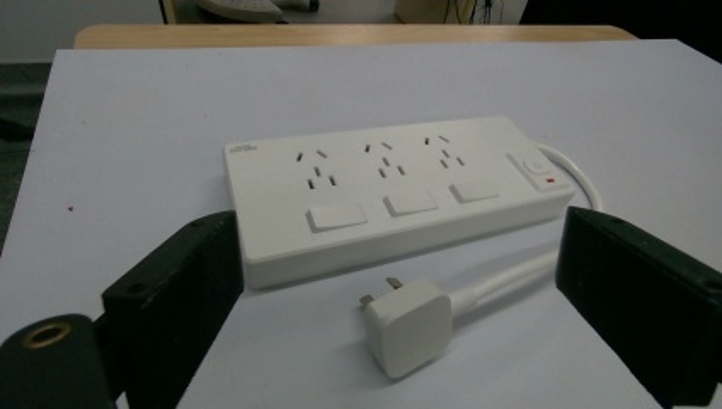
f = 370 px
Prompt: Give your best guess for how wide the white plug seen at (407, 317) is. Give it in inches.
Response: 1.6 in

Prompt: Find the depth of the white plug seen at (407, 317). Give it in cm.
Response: 15.0 cm

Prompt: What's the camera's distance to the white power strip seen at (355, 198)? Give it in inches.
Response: 8.0 in

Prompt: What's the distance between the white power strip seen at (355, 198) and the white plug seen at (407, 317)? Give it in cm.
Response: 7.7 cm

